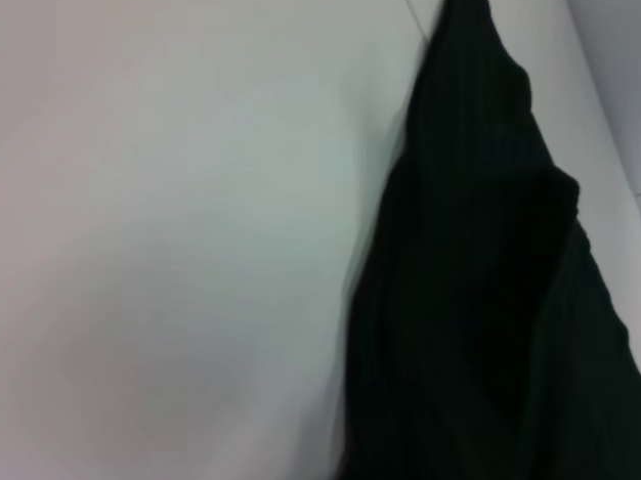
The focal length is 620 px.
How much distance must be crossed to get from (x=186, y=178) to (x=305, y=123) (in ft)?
0.234

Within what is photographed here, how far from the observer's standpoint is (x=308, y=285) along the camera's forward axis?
0.686 feet

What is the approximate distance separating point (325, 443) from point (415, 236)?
107 mm

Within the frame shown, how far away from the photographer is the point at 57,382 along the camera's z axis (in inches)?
4.97

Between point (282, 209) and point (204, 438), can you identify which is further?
point (282, 209)

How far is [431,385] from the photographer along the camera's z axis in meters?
0.248

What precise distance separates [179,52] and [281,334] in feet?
0.289

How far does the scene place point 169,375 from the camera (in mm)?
151

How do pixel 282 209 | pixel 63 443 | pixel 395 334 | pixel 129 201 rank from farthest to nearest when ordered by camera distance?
pixel 395 334, pixel 282 209, pixel 129 201, pixel 63 443

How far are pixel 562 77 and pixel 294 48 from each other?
0.551 meters

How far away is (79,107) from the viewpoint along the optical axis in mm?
145

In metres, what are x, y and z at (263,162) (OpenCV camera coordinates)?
(-0.018, -0.025, 0.203)

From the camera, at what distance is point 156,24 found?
0.173m

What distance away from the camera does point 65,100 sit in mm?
142

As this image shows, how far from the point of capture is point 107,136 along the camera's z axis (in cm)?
15.0

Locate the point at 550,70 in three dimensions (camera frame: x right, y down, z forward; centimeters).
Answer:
(23.5, -17.5, 64.9)

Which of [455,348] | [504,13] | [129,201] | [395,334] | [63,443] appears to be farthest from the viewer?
[504,13]

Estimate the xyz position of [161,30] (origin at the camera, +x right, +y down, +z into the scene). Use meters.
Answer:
(-0.044, -0.059, 0.175)

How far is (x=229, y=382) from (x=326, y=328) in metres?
0.053

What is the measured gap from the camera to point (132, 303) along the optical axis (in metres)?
0.146

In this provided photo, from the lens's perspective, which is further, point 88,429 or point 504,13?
point 504,13

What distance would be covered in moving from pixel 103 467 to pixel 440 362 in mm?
161

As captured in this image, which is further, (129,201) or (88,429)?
(129,201)
